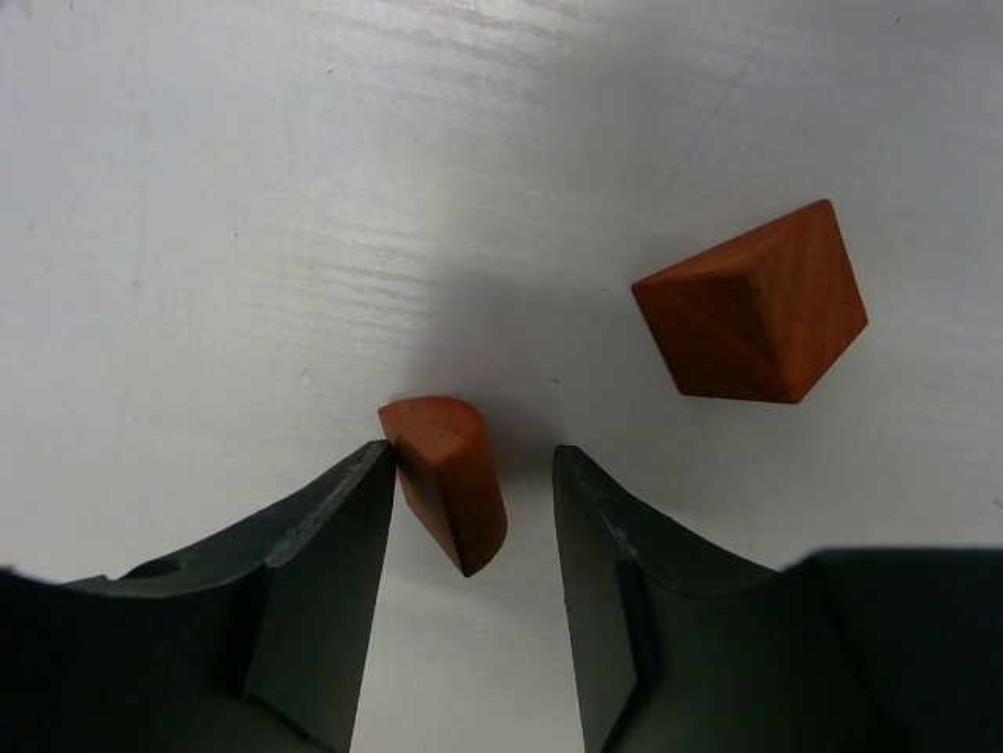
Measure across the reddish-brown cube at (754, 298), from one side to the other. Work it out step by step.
Actual size ~ 3.3 cm
Edges: (729, 241), (799, 400)
Size in pixels = sqrt((799 - 729)**2 + (400 - 241)**2) = 174 px
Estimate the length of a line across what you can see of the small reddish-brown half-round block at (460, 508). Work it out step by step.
Actual size ~ 4.2 cm
Edges: (424, 396), (480, 569)
Size in pixels = sqrt((480 - 424)**2 + (569 - 396)**2) = 182 px
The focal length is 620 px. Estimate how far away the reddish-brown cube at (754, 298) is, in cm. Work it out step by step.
Distance from the camera = focal length * actual size / size in pixels = 620 * 3.3 / 174 = 11.8 cm
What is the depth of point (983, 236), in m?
0.116
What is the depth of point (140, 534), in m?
0.184
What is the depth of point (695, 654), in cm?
5.2
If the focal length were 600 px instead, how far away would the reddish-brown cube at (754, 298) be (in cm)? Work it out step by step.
Distance from the camera = focal length * actual size / size in pixels = 600 * 3.3 / 174 = 11.4 cm
